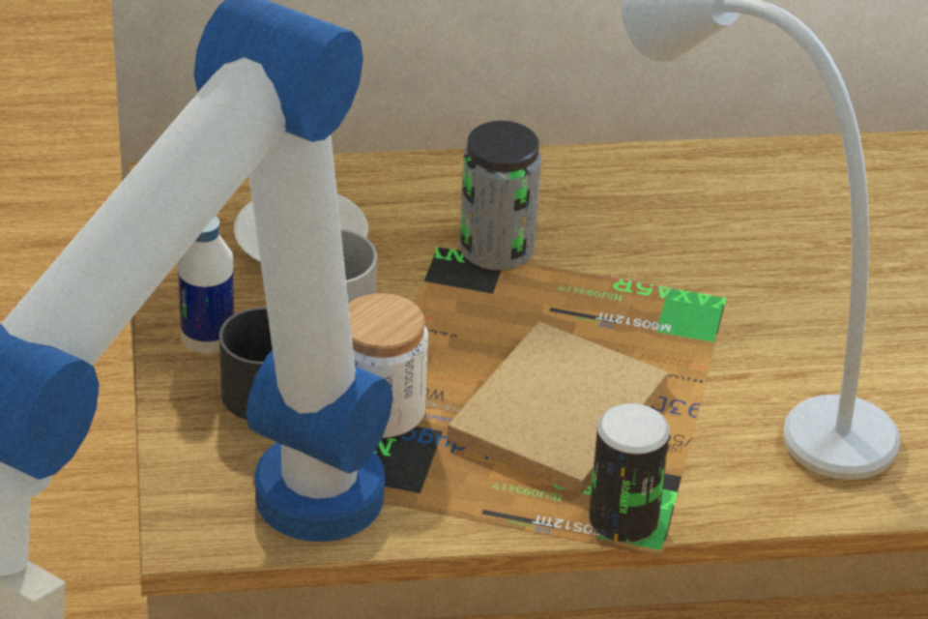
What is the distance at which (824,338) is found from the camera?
103.34 inches

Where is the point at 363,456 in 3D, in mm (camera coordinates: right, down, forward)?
(-91, 134, 2341)

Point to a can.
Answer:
[628, 473]

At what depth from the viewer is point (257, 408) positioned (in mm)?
2317

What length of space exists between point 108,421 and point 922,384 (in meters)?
1.559

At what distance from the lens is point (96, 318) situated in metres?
1.872

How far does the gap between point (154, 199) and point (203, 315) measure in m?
0.628

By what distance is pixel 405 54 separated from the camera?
9.515 feet

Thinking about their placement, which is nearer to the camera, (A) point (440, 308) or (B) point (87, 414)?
(B) point (87, 414)

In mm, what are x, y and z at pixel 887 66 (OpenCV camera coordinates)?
(494, -284, 2990)

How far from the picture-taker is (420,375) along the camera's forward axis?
96.63 inches

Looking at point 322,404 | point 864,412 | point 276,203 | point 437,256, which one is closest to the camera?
point 276,203

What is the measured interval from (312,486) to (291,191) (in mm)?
373

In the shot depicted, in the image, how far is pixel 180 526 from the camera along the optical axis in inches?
93.74

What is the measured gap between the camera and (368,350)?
7.909ft

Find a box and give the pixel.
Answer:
[552,405]

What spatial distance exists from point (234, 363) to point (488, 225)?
0.338 metres

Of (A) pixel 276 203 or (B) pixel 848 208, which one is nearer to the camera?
(A) pixel 276 203

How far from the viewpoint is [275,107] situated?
1987mm
